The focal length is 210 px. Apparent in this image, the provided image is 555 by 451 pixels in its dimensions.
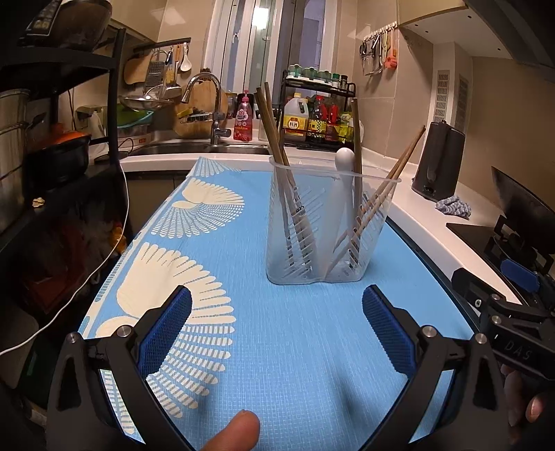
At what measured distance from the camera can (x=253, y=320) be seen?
216mm

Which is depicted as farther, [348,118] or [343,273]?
[348,118]

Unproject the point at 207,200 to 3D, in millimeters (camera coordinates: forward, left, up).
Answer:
(455, 155, 57)

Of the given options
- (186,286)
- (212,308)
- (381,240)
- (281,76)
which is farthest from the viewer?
(281,76)

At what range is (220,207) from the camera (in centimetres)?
43.4

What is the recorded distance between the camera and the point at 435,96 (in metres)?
0.63

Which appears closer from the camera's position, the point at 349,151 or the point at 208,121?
the point at 349,151

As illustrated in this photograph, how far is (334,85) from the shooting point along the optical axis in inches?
37.13

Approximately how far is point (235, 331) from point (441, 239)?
376 millimetres

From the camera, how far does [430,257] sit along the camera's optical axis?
0.32 meters

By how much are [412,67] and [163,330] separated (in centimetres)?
109.3

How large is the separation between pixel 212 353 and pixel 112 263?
0.73 meters

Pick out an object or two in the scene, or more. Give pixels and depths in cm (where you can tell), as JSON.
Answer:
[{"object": "chopsticks", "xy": [274, 139], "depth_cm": 19.1}, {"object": "white spoon", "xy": [342, 180], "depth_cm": 21.4}, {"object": "blue mat", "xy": [305, 347], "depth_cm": 19.1}, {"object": "clear slotted holder", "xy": [326, 228]}]

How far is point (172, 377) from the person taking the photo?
13.9 cm

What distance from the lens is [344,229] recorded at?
0.811 ft

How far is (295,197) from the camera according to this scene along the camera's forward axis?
0.22m

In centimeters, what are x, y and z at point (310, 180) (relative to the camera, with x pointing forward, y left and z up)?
(21.2, -3.3, 4.6)

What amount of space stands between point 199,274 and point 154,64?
1300mm
